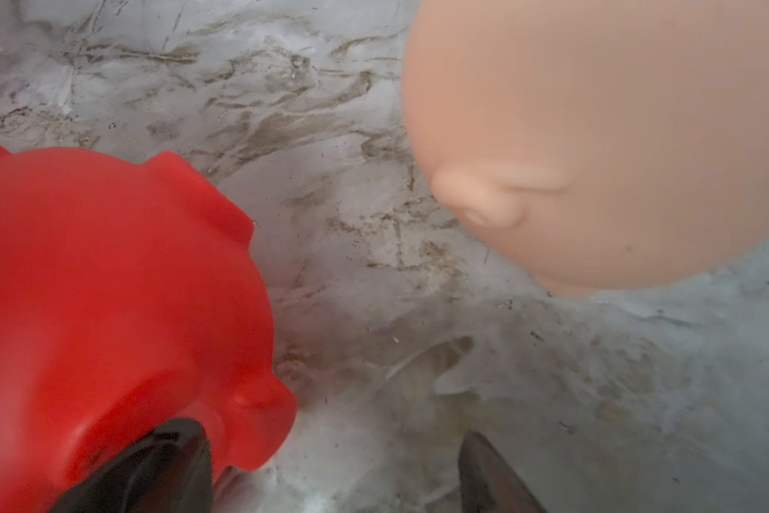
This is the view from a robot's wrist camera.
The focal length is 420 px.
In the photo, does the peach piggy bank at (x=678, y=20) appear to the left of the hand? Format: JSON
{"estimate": false}
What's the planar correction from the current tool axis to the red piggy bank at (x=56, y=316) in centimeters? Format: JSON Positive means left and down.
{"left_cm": 5.4, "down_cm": -3.7}
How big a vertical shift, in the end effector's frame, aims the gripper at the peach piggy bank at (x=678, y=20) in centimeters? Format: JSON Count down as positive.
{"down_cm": -8.4}
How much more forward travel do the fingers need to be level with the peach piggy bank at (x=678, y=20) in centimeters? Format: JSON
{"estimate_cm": 1.0}
